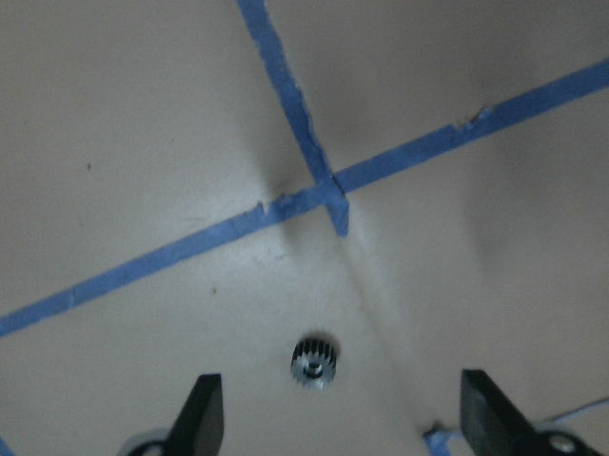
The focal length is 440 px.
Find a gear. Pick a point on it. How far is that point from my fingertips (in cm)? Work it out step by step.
Where the fingertips would meet: at (339, 390), depth ≈ 16.0 cm
Gear: at (314, 358), depth ≈ 20.8 cm
Forward = object depth - fingertip depth = 20.8 - 16.0 = 4.8 cm
Right of the fingertips ≈ -0.9 cm
Down from the fingertips ≈ 0.3 cm
Straight-line distance = √(forward² + right² + down²) = √(4.8² + (-0.9)² + 0.3²) = 4.9 cm
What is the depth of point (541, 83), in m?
0.165
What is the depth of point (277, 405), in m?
0.229
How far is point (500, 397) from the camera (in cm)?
12.7
